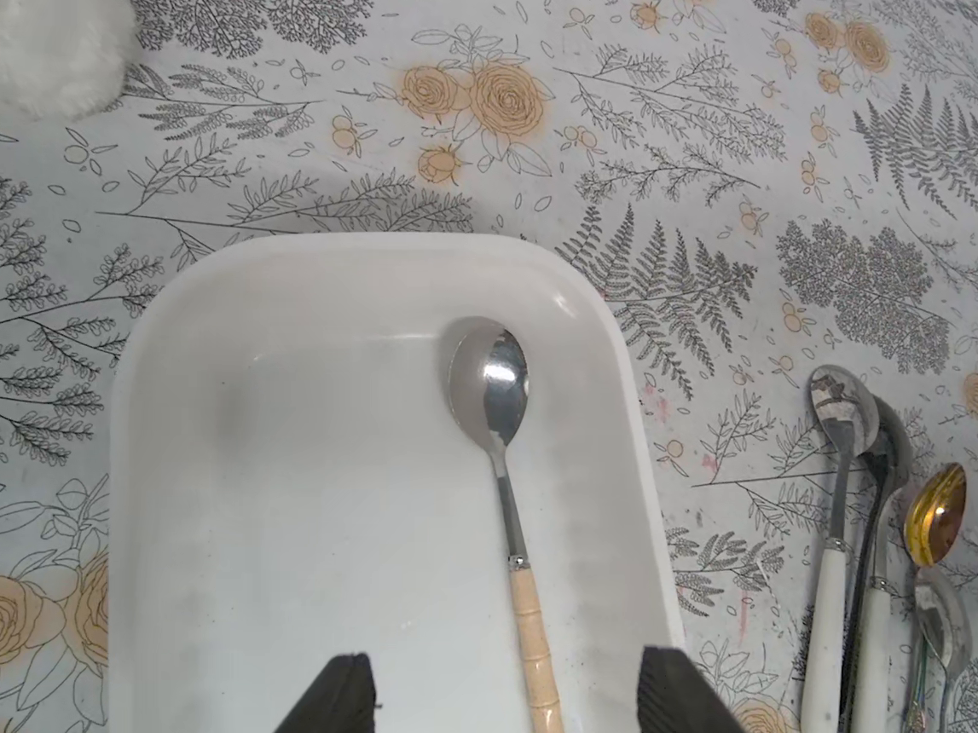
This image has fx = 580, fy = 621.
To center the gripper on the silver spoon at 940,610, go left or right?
Right.

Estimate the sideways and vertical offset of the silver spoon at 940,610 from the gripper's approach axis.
23 centimeters to the right; 16 centimeters down.

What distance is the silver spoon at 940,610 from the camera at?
Roughly 30 centimeters.

